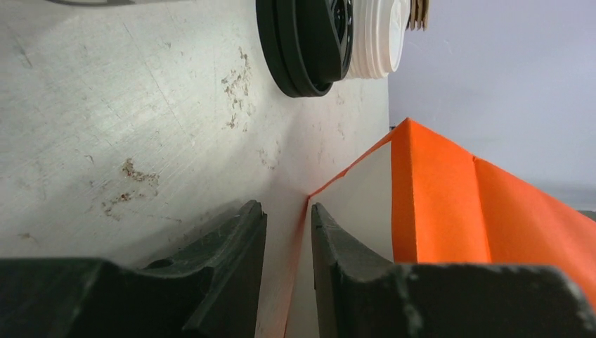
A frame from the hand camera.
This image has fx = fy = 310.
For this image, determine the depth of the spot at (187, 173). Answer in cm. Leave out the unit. 11.5
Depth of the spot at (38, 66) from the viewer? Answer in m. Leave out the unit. 0.069
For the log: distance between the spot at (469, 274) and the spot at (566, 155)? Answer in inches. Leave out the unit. 34.1
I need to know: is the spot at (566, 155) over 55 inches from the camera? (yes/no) No.
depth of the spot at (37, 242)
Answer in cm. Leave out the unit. 7.1
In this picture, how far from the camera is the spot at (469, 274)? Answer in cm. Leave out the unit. 3.2
